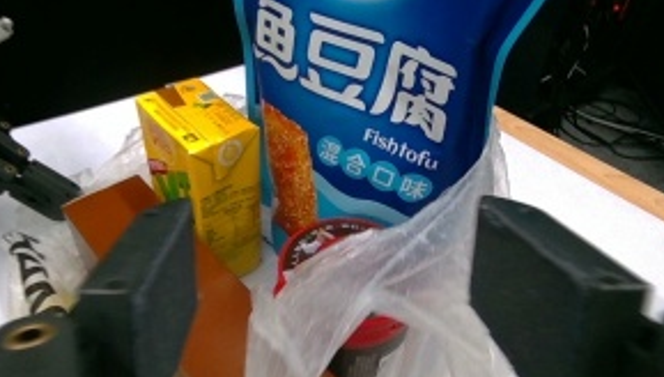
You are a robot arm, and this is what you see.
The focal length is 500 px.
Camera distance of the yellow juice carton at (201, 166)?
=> around 238 mm
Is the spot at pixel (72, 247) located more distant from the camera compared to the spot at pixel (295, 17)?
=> yep
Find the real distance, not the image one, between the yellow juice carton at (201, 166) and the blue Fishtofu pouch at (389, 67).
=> around 99 mm
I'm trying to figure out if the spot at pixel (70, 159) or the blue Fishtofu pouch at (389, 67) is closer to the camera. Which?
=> the blue Fishtofu pouch at (389, 67)
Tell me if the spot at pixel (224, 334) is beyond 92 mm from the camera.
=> yep
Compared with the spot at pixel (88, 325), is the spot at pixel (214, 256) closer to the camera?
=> nope
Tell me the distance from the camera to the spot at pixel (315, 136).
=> around 250 mm
